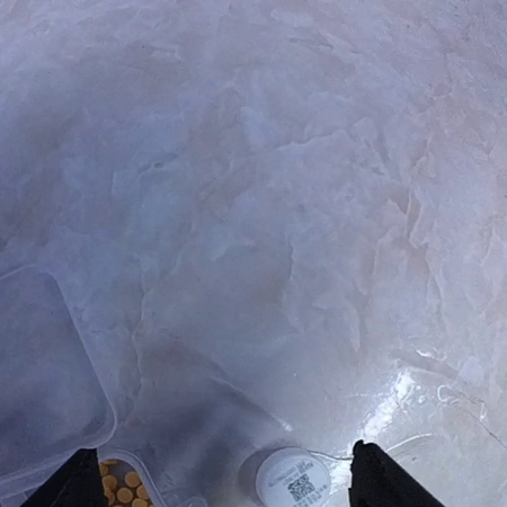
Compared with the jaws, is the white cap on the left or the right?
Right
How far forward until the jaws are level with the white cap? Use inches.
0.7 inches
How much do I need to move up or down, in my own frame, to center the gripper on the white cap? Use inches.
1.3 inches down
